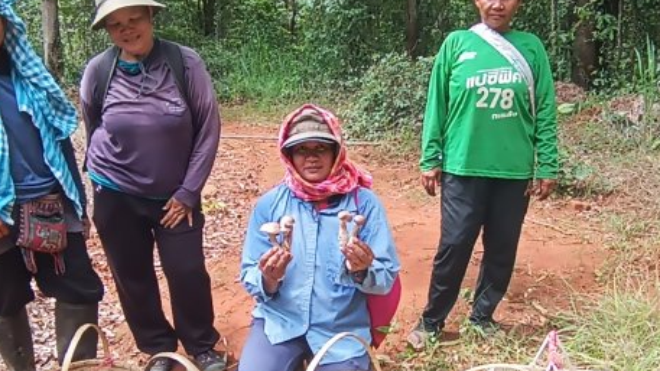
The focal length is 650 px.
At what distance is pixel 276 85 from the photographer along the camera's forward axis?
32.2ft

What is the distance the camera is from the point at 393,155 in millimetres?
6739

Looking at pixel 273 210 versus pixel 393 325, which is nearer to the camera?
pixel 273 210

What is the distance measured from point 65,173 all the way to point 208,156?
1.74 feet

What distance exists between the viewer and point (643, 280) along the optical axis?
11.8 ft

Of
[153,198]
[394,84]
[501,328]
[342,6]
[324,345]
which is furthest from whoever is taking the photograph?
[342,6]

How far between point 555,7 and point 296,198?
6554 millimetres

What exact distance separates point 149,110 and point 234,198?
315cm

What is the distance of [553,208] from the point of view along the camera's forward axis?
196 inches

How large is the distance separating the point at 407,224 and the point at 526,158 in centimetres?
212

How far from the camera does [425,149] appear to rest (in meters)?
2.90

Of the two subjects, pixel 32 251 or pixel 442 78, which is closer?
pixel 32 251

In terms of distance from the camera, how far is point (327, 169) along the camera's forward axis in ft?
7.75

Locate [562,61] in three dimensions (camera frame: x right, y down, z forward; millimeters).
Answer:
(2880, -1533, 8058)

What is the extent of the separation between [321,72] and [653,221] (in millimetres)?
6306

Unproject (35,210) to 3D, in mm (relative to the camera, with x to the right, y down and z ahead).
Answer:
(-1061, 90, 2341)

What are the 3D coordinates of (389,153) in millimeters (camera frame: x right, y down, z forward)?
(620, -329, 6783)

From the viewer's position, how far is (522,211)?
2880mm

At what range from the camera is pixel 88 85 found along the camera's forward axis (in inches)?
101

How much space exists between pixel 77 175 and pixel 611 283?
2851 millimetres

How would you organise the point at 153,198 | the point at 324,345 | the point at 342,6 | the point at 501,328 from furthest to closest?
the point at 342,6, the point at 501,328, the point at 153,198, the point at 324,345

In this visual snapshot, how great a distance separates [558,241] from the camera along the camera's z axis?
4.35m

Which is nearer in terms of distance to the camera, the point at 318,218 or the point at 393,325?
the point at 318,218
